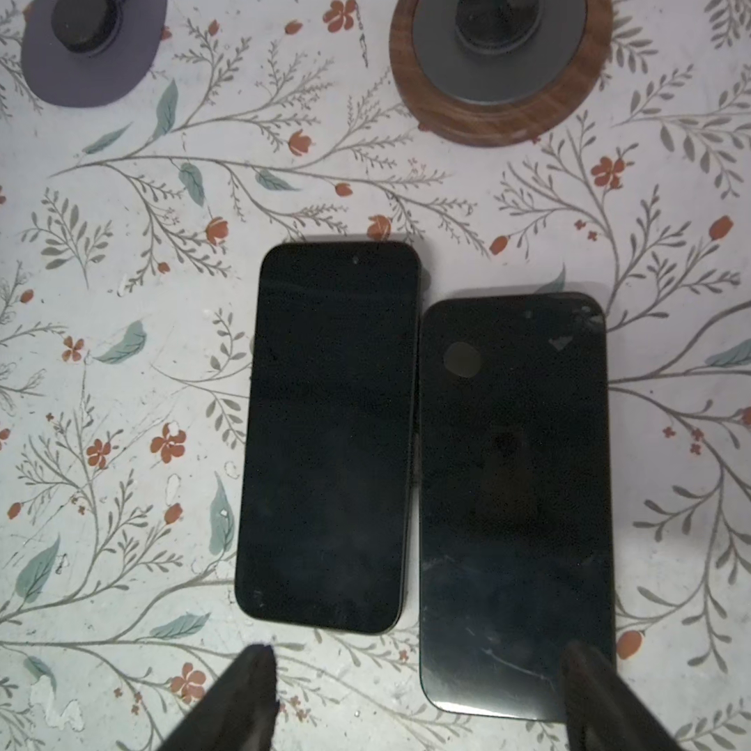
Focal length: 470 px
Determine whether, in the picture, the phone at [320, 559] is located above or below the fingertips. above
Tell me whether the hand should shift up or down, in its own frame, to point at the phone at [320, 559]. down
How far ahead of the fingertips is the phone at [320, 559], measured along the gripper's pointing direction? 3.1 in
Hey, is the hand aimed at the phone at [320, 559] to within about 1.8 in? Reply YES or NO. NO
